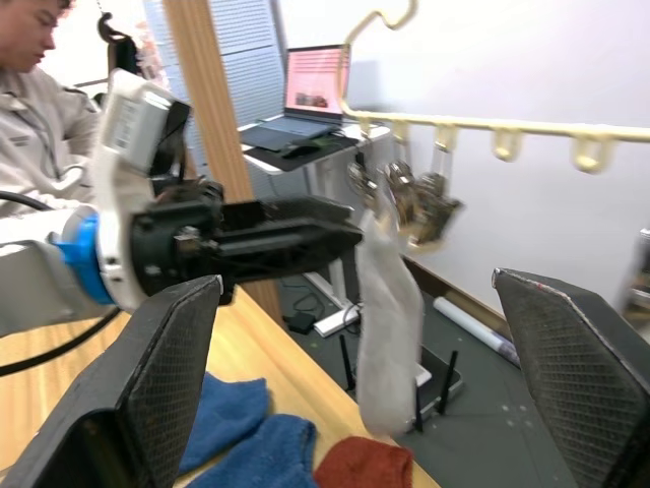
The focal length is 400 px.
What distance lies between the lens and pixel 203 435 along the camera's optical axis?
0.33 metres

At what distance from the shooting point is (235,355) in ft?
1.36

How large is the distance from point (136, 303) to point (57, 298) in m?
0.05

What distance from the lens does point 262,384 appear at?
1.194ft

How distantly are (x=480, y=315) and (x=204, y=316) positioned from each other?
4.191 ft

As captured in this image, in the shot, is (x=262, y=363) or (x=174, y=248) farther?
(x=262, y=363)

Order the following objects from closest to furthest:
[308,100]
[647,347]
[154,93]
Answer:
[647,347], [154,93], [308,100]

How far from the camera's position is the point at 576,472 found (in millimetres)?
72

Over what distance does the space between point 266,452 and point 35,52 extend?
1.05 metres

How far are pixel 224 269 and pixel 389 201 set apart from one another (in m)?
0.09

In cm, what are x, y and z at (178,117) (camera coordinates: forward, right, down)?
(19.3, -7.2, -6.1)

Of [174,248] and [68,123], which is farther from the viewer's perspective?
[68,123]

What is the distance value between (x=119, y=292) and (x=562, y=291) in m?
0.18

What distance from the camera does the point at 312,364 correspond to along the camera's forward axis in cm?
39.1

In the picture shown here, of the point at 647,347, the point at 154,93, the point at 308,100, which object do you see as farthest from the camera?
the point at 308,100

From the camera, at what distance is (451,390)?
3.265 feet

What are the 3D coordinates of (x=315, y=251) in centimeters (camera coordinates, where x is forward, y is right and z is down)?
(18.7, -0.5, 0.5)

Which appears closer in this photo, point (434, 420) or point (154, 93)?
point (154, 93)

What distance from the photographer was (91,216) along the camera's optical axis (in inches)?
8.28

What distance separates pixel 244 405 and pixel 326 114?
3.566 feet

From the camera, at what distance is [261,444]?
1.037 feet

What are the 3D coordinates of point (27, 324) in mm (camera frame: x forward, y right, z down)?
(200, -153, 43)

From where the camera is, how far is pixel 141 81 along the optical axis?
17.6 cm
